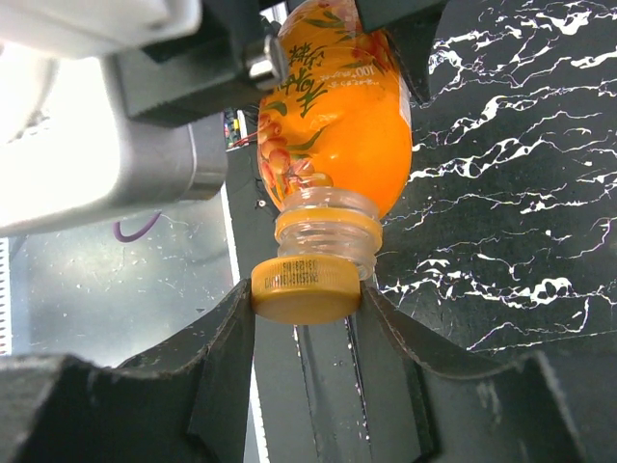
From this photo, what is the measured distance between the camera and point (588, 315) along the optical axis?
0.395 meters

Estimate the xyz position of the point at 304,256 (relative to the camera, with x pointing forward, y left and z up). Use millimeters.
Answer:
(122, 3, -7)

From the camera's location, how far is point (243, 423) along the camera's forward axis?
0.309 feet

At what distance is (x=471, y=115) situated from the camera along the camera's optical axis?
1.476ft

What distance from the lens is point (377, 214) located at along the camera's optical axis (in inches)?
5.61

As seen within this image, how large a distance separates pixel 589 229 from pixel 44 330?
2.274 feet

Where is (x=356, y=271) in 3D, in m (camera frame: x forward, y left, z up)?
(0.128, -0.015, -0.012)

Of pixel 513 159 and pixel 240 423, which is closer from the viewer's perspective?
pixel 240 423

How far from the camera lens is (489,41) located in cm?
46.0

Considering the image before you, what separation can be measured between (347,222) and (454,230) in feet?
1.109

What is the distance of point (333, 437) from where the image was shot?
42.2cm

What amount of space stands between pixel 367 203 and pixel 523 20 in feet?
1.540

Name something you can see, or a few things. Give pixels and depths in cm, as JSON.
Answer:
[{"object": "orange bottle", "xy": [338, 106], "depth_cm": 13.5}, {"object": "orange cap", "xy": [306, 287], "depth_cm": 11.7}]

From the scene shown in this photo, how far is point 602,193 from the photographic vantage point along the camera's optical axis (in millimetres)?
410

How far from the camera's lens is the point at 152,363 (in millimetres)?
69

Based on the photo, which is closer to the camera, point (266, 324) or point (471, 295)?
point (471, 295)

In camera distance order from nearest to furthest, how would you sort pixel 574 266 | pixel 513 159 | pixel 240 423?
pixel 240 423
pixel 574 266
pixel 513 159

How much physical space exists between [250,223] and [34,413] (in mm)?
450
